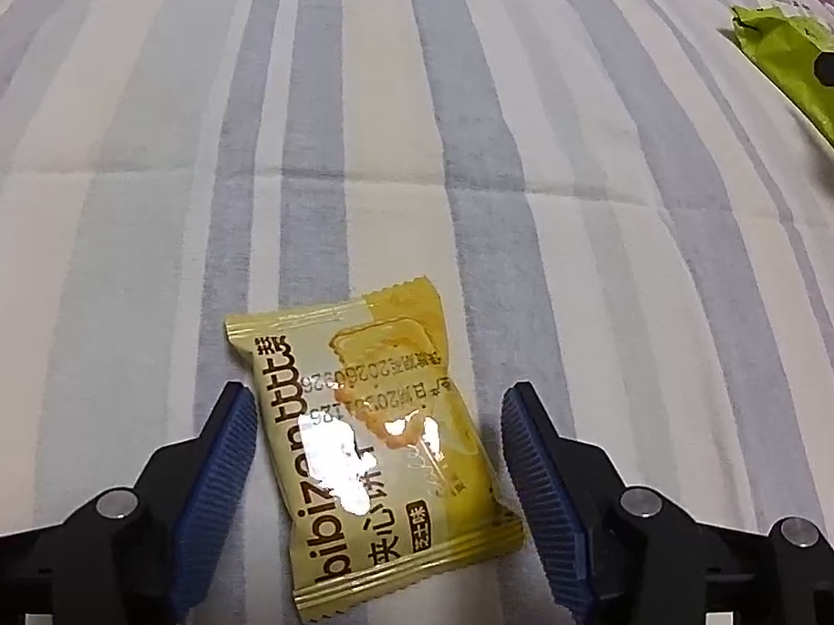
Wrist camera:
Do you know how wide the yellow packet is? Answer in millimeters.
46 millimeters
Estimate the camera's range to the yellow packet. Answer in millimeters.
118 millimeters
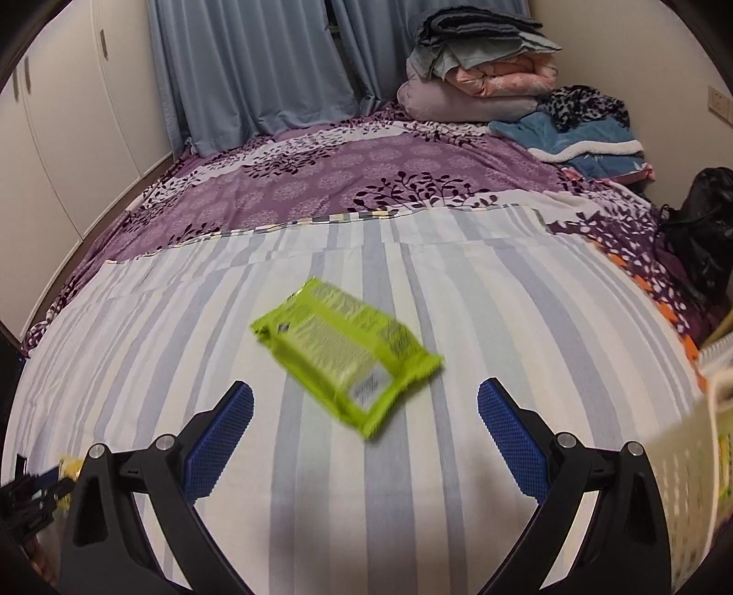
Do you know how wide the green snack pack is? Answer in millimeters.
84 millimeters
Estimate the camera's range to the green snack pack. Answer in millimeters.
184 millimeters
